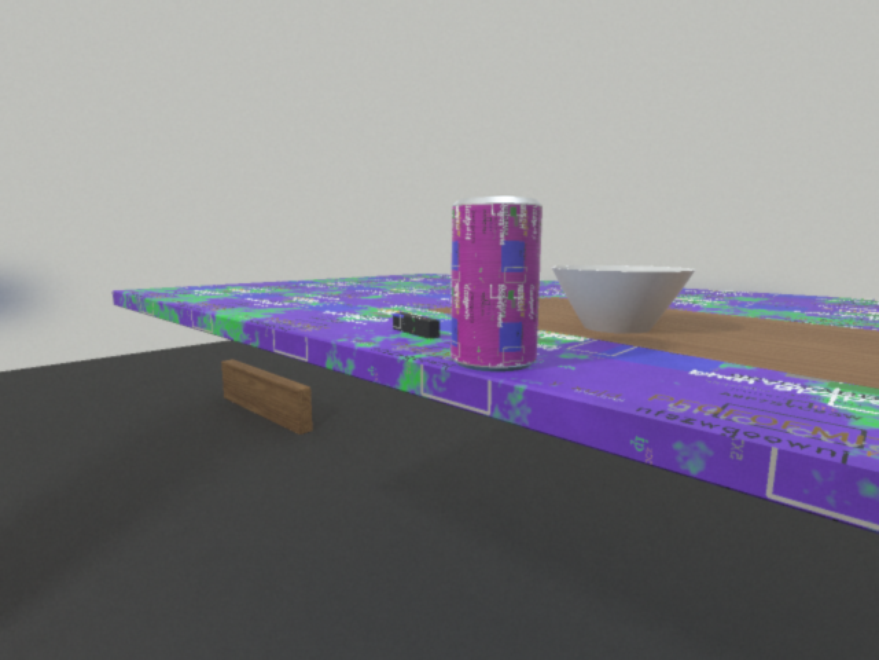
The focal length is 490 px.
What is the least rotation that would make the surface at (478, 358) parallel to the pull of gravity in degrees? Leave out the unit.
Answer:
1
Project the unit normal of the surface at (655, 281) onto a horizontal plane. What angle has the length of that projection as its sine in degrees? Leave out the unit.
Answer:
62
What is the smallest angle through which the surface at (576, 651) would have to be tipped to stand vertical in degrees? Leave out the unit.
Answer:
90
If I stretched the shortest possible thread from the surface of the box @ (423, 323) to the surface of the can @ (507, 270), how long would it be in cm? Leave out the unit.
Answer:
7.3
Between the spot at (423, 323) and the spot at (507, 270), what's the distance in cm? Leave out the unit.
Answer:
15.8
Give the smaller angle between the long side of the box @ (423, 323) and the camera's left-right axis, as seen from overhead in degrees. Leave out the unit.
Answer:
54
